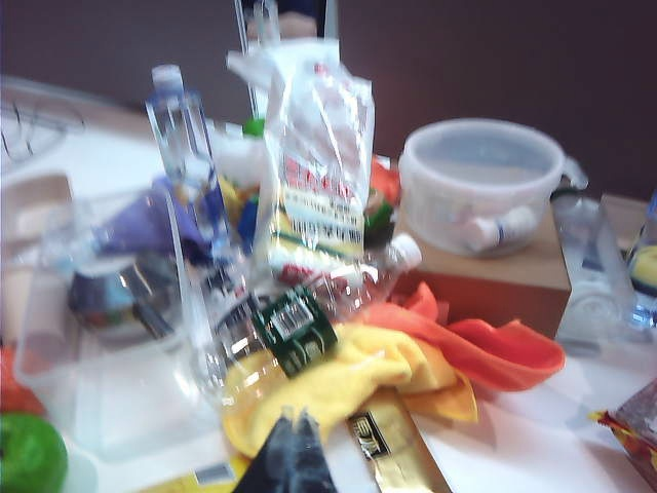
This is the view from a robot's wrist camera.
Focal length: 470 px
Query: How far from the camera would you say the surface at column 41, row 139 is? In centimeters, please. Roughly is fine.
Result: 102 cm.
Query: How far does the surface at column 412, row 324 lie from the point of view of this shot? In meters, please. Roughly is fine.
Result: 0.42 m.
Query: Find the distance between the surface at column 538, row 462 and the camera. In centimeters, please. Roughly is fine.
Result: 39 cm.
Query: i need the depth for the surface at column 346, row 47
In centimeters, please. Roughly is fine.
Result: 72 cm.
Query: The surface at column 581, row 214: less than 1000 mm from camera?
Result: Yes.
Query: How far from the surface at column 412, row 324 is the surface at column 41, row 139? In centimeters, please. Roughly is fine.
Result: 98 cm.
